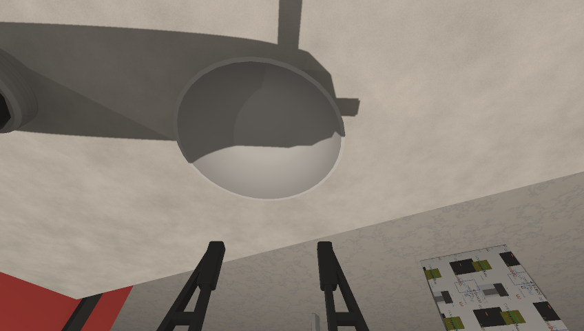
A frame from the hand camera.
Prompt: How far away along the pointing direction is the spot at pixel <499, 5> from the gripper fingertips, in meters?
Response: 0.128 meters

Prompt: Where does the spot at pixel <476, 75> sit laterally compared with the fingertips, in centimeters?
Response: 15.7 centimeters to the right

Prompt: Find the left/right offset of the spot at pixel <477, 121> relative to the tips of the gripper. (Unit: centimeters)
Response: 17.9 centimeters to the right

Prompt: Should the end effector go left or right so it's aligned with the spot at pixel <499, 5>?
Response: right

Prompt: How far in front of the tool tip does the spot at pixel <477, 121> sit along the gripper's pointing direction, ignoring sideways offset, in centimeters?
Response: 13.1 centimeters

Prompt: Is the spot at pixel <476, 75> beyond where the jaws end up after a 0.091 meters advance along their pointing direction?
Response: yes

